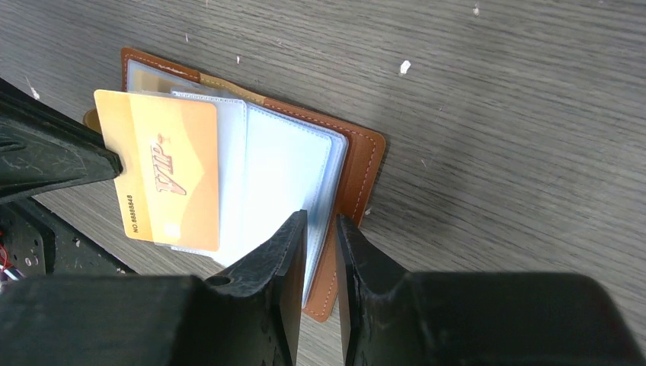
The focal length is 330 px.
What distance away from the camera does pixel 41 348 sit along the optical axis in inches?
1.18

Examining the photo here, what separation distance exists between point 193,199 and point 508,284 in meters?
0.163

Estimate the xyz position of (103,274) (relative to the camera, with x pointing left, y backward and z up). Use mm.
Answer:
(182, -268, -74)

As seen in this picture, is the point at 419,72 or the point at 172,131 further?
the point at 172,131

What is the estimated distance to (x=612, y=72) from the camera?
0.327 feet

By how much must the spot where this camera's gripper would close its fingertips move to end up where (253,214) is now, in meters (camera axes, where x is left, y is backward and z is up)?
(0.033, -0.016, 0.002)

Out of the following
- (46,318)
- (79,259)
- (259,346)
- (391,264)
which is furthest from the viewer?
(79,259)

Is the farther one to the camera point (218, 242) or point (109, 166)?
point (218, 242)

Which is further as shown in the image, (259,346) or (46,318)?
(259,346)

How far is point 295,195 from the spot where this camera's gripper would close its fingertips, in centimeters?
1.6

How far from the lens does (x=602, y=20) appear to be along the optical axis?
0.098 m

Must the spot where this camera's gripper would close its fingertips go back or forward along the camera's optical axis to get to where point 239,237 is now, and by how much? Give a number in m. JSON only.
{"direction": "forward", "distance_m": 0.025}

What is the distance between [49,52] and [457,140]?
271 millimetres

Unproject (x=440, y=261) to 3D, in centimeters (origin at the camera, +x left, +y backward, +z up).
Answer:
(-4.9, -13.9, -3.3)

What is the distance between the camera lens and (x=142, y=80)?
182 mm

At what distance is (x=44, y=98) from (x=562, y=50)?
0.317 meters

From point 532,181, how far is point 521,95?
3.1 centimetres

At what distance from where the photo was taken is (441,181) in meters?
0.131

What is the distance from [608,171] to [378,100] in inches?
3.19

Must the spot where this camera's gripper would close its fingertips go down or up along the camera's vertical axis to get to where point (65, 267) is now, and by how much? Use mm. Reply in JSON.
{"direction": "down", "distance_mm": 58}

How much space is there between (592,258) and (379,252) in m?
0.080

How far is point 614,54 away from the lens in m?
0.099

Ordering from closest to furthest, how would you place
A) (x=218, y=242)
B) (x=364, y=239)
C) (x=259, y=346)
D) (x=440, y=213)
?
(x=259, y=346) < (x=364, y=239) < (x=440, y=213) < (x=218, y=242)

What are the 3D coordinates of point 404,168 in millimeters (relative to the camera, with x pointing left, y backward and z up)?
(-33, -136, 7)

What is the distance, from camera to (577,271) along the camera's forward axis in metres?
0.117

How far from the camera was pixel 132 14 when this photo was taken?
0.181 metres

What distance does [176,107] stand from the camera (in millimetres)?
149
